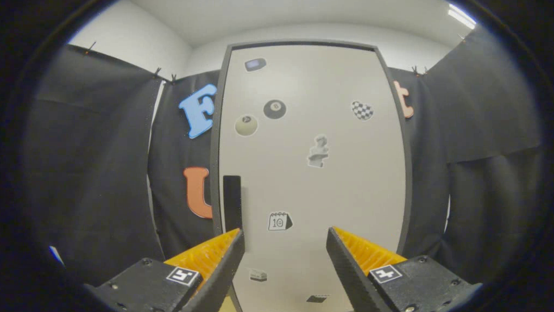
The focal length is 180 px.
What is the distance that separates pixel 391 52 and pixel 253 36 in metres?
1.403

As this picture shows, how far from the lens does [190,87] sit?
1095 mm

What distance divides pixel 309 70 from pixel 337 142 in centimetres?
18.1

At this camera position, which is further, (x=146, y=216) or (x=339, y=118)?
(x=146, y=216)

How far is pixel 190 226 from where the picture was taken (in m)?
0.826

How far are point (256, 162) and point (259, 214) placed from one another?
10.6 cm

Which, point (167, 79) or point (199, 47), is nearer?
point (167, 79)

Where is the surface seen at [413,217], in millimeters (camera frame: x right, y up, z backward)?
(827, -413, -782)

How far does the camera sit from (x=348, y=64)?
1.030 ft

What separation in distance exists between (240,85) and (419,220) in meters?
1.187

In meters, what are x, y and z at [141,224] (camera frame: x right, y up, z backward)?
(-0.857, -0.473, -0.791)

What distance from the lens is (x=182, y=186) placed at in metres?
0.896

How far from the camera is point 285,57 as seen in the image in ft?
1.095

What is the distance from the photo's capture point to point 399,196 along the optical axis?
0.872ft

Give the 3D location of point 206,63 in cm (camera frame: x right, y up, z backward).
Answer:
(-73.6, 112.0, -152.9)

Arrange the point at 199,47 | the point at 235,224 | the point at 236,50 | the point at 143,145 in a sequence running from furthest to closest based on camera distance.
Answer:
1. the point at 199,47
2. the point at 143,145
3. the point at 236,50
4. the point at 235,224

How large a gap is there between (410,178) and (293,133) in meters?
0.244

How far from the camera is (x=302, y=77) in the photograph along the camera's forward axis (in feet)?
1.055

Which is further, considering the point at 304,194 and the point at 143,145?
the point at 143,145

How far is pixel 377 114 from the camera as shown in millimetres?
291

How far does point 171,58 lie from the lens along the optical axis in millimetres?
1423

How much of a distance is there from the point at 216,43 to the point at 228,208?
215.9 cm

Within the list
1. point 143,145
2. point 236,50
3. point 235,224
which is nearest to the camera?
point 235,224
